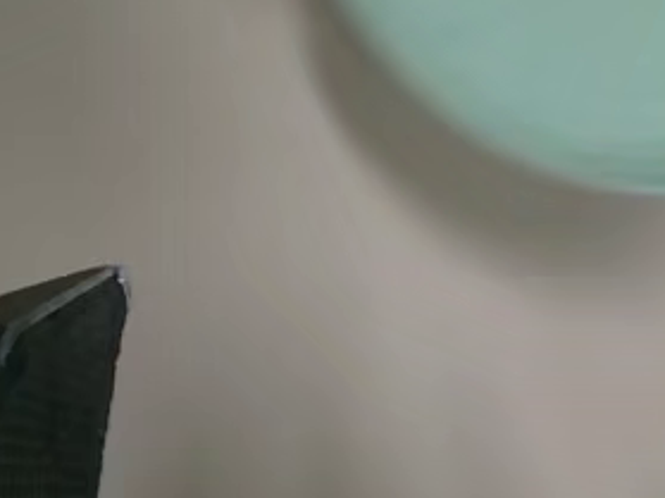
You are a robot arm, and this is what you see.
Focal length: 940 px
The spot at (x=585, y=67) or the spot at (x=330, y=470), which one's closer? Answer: spot at (x=330, y=470)
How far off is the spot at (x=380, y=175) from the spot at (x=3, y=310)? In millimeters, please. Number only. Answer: 230
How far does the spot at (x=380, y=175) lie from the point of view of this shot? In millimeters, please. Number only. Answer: 306
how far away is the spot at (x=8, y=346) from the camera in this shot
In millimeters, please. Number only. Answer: 74
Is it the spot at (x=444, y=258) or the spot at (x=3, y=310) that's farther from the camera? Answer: spot at (x=444, y=258)
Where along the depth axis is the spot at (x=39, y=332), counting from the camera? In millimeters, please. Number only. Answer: 78
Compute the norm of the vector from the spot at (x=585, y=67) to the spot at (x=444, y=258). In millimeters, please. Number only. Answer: 75
